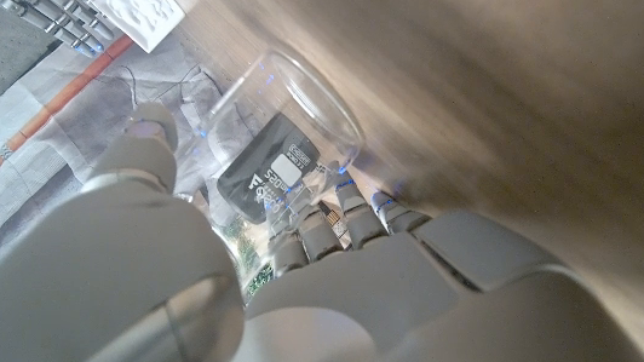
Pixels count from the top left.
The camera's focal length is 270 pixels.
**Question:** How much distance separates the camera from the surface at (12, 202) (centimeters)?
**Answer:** ~75.3 cm

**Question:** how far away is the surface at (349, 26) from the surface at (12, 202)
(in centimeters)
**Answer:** ~109.6 cm

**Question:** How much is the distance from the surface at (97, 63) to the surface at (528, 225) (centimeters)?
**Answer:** ~105.5 cm

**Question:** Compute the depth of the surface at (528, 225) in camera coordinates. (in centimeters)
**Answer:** ~7.7 cm

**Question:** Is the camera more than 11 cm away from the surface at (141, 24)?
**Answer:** yes

